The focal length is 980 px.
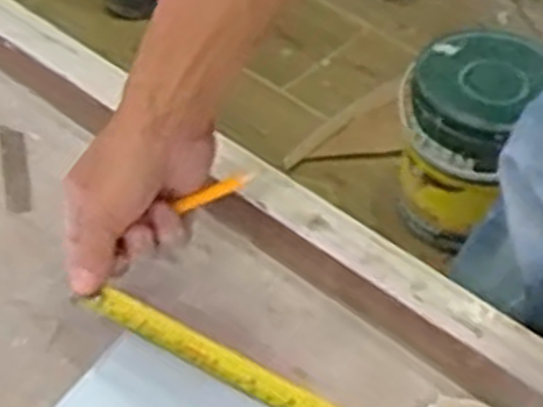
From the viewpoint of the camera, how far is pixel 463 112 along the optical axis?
101.5 centimetres

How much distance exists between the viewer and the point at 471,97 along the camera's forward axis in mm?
1036

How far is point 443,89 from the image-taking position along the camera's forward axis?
1.031 meters

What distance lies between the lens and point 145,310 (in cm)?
58.0

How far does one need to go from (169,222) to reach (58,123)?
0.649 feet

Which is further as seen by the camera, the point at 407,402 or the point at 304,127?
the point at 304,127

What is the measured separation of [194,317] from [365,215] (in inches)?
24.87

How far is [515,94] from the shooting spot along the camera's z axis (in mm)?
1053

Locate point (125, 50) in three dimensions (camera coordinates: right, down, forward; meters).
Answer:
(-0.195, -0.206, 1.326)

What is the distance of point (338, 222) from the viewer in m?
0.637

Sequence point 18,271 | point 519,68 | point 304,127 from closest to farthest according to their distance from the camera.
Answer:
1. point 18,271
2. point 519,68
3. point 304,127

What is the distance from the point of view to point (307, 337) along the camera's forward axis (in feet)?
2.061

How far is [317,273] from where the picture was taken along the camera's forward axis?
2.081 feet

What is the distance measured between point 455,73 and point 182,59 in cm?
61.1

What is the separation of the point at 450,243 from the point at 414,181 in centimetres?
8.4

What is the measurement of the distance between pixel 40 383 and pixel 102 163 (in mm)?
149

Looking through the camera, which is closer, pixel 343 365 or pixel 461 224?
pixel 343 365

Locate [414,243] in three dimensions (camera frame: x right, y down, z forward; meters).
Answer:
(0.180, 0.051, 1.226)

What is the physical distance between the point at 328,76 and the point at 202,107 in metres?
0.796

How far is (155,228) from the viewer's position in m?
0.584

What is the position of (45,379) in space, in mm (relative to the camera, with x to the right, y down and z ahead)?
(-139, 108, 606)

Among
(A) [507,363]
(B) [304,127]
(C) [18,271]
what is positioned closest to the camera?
(A) [507,363]

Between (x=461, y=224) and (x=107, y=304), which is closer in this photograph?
(x=107, y=304)
